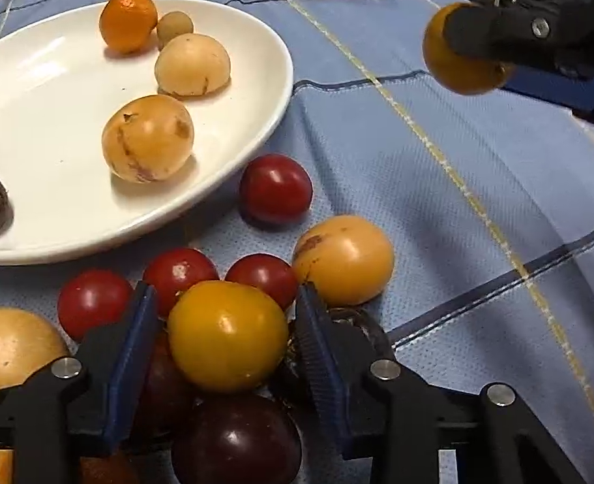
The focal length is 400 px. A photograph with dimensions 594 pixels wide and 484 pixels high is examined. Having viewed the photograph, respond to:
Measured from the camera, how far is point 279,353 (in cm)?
12.0

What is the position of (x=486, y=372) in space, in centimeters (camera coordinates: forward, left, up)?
(15.4, -8.3, -5.7)

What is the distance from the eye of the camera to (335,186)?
203 millimetres

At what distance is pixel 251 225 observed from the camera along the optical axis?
0.614 feet

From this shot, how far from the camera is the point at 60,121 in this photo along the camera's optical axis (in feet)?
0.696

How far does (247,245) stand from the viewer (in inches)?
7.12

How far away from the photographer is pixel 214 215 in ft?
0.618

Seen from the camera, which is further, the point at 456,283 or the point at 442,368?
the point at 456,283

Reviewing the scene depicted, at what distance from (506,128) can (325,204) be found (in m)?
0.157

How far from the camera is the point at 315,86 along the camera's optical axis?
0.254 meters

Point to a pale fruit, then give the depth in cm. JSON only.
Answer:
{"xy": [8, 351], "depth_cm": 10.5}

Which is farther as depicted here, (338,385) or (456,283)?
(456,283)

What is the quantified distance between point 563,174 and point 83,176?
29.9 cm

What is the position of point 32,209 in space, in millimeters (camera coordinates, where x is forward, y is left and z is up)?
(170, 131, 13)

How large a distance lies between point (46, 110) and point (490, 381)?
0.974ft

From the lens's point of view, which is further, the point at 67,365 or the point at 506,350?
the point at 506,350

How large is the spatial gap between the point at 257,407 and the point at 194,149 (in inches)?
5.42

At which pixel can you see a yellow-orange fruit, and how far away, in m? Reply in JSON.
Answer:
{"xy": [227, 321], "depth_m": 0.110}

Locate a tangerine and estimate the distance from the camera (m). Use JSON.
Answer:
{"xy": [128, 21], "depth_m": 0.234}

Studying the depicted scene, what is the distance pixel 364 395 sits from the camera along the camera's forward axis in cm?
7.9

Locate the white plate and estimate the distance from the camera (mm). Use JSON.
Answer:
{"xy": [17, 86], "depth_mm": 230}
